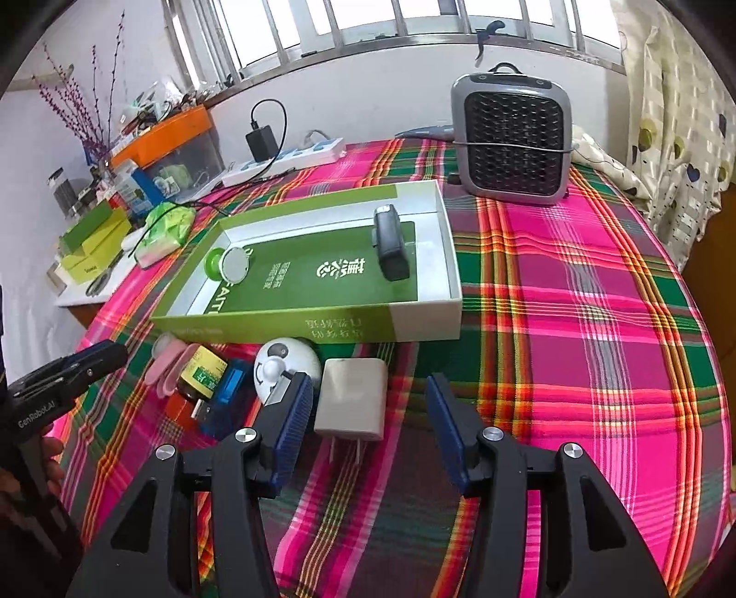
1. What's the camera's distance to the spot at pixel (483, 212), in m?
Approx. 0.24 m.
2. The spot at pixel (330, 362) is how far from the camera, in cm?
Approx. 14 cm.
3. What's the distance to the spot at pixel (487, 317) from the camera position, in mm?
Approx. 165 mm.
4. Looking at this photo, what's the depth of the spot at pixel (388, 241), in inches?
Approx. 7 in.
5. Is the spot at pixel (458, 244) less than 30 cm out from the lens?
Yes.
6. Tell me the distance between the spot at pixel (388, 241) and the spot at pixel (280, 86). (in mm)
Approx. 601 mm.
